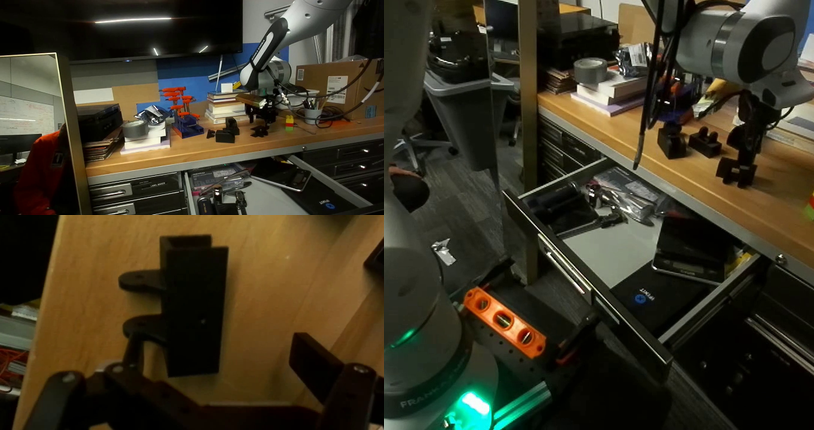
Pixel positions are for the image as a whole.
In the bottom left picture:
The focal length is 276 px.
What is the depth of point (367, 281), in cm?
19.5
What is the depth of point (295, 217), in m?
0.170
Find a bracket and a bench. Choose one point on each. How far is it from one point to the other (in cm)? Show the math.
Bracket: pixel (195, 309), depth ≈ 14.9 cm
Bench: pixel (105, 242), depth ≈ 16.3 cm
Difference in the image plane ≈ 6.5 cm
Depth difference = 16.3 - 14.9 = 1.4 cm
Distance = √(difference in the image plane² + depth difference²) = √(6.5² + 1.4²) = 6.6 cm
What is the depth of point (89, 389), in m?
0.110
